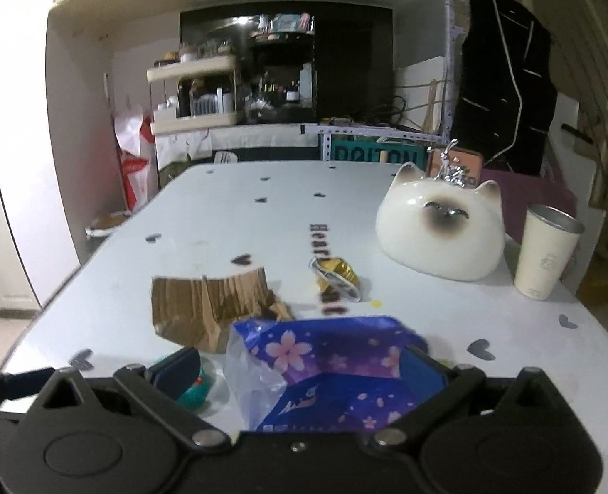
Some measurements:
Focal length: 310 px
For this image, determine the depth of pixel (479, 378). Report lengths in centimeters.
About 7 cm from the camera.
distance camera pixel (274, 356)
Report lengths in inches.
Looks like 7 in.
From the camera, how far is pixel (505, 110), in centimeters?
I'd estimate 80 cm.
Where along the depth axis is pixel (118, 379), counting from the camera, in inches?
Depth: 3 in.
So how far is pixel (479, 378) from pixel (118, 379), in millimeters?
The distance is about 106 mm.
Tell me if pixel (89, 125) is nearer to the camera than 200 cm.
yes
